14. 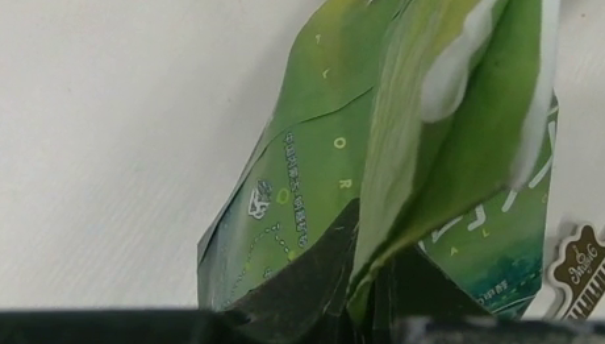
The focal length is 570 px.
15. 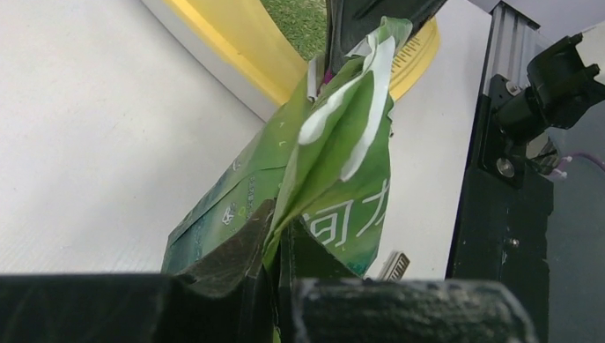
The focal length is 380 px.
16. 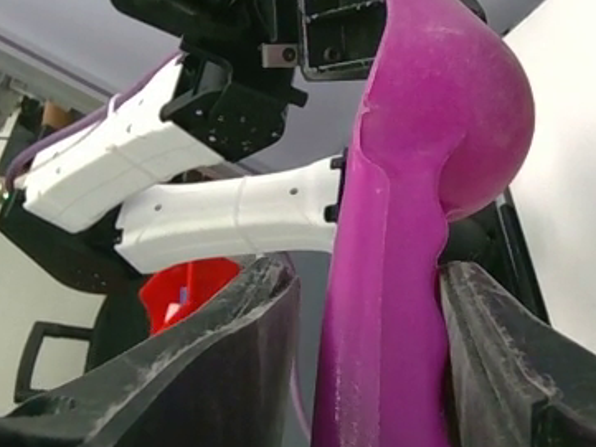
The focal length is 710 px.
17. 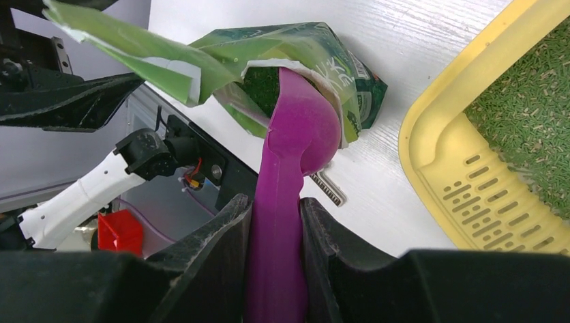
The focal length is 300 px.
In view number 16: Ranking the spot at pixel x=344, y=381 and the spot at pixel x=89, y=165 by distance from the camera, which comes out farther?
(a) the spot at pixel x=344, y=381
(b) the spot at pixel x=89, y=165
b
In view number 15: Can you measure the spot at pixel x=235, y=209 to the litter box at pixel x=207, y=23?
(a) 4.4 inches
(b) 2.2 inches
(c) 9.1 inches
c
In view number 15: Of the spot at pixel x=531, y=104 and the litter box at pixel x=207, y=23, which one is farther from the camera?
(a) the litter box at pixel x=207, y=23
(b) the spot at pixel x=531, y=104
b
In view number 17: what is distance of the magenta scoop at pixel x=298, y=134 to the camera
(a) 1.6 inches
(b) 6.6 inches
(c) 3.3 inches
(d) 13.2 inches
b
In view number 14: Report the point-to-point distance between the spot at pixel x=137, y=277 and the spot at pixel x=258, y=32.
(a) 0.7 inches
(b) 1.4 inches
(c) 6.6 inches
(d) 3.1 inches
c
